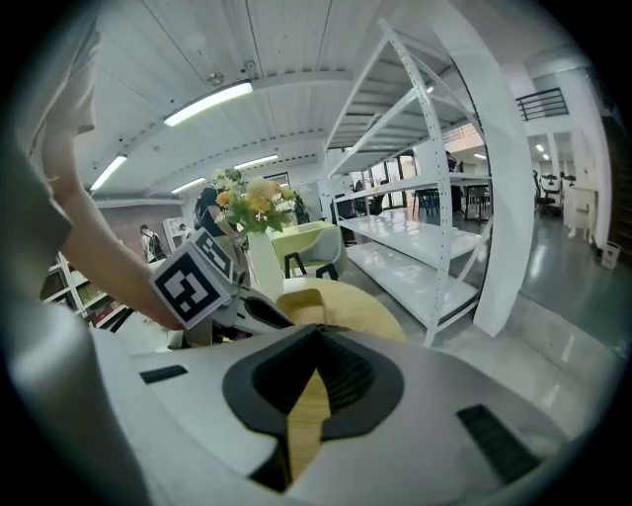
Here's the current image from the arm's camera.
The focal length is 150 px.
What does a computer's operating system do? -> It manages the computer's hardware and lets other programs run.
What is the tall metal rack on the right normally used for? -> Storing things on shelves
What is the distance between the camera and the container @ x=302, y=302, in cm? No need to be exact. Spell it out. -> thirty-six centimetres
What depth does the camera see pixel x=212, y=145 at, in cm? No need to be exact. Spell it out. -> two hundred fifty-one centimetres
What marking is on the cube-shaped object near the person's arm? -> It has a black and white square pattern, like a tracking marker.
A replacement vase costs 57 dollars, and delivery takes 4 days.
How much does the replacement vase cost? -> The replacement vase costs 57 dollars.
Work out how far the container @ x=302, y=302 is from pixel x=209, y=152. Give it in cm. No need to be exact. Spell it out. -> four hundred twenty-three centimetres
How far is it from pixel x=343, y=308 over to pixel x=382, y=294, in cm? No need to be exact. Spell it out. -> one hundred twenty-nine centimetres
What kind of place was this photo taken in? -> It was taken in a bright indoor room that looks like an office or workshop.
